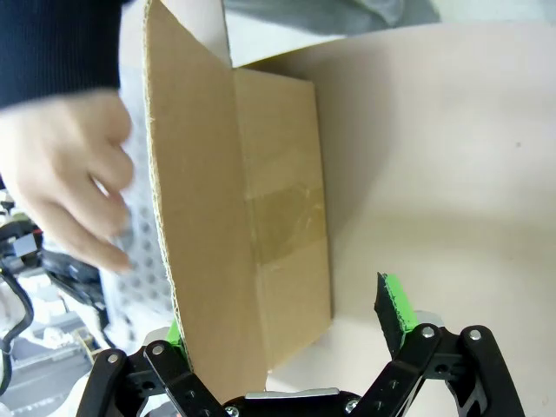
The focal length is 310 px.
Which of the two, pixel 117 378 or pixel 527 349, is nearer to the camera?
pixel 117 378

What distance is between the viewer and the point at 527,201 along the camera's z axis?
0.591 ft

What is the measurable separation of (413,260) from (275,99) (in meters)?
0.176

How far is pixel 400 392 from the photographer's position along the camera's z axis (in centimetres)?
7.2

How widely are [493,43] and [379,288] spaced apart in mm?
199

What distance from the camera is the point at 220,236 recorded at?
0.536 ft

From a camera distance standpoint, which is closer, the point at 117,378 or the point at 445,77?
the point at 117,378

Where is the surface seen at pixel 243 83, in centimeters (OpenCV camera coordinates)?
(-2.5, -9.4, 21.2)

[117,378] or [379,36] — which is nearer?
[117,378]

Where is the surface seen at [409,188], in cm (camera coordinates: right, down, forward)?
(10.8, -2.2, 24.5)

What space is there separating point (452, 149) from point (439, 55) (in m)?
0.076

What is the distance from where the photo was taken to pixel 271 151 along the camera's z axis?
0.237 m

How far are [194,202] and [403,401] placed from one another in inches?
4.39

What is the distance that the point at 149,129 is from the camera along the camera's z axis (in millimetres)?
105

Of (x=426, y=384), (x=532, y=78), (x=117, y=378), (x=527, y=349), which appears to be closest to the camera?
(x=117, y=378)

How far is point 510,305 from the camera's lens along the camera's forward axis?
19.8cm

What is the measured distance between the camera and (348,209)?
288 millimetres

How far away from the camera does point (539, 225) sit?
0.578 feet

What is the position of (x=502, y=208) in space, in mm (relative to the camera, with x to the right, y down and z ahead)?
(167, -5, 195)

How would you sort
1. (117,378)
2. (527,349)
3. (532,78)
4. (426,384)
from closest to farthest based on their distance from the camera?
(117,378) → (532,78) → (527,349) → (426,384)

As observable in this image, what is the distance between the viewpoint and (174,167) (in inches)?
4.74

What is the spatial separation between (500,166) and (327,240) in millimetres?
175

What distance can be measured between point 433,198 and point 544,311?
0.444 ft
